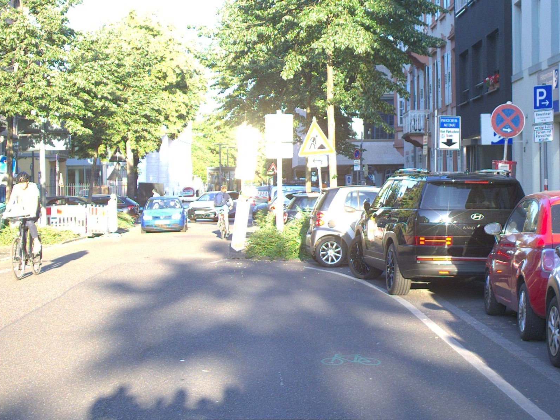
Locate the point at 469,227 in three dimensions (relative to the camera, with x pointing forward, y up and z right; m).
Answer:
(15.60, -0.23, 2.47)

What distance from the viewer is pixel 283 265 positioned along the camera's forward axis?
77.5 feet

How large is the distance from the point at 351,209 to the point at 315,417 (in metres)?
14.9

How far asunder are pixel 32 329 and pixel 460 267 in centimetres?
571

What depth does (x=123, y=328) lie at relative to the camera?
43.3 feet

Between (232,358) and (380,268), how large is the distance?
8585 millimetres

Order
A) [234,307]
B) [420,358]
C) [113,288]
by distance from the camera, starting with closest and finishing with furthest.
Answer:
1. [420,358]
2. [234,307]
3. [113,288]

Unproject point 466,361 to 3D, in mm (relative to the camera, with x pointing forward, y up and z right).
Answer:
(10793, -1351, 1682)

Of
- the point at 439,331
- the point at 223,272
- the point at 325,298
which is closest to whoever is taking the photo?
the point at 439,331

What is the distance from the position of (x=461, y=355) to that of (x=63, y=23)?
27.0m

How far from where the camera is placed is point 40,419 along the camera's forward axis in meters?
8.03

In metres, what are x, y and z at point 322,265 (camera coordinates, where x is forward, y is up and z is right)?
(23.66, -1.09, 0.84)

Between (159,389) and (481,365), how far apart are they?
2989 mm

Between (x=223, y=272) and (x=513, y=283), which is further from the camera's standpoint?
(x=223, y=272)

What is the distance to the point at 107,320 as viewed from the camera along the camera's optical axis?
45.6 feet

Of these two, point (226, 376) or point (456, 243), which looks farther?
point (456, 243)

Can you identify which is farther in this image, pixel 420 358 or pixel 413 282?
pixel 413 282

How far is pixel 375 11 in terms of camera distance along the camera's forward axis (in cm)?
2704

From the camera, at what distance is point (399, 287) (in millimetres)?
16831

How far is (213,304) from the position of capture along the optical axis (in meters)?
15.6

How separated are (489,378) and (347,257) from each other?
12.9 m

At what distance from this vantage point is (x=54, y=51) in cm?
3616

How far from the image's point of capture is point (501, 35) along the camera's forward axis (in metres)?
34.9
